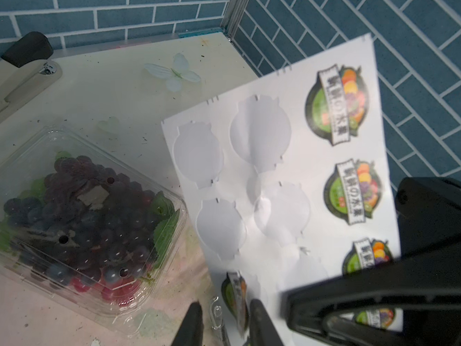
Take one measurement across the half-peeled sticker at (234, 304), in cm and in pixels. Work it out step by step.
Real size ≈ 2.5 cm
Edge pixels: (232, 272), (237, 328)
Size in pixels = √((237 − 232)² + (328 − 272)²) = 56 px
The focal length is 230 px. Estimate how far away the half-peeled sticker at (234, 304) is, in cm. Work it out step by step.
Distance from the camera = focal length × real size / size in pixels = 230 × 2.5 / 56 = 10.3 cm
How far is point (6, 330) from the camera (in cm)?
24.2
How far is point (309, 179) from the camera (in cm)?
8.5
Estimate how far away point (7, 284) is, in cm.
25.7
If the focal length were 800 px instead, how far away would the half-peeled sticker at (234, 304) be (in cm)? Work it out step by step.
Distance from the camera = focal length × real size / size in pixels = 800 × 2.5 / 56 = 35.7 cm
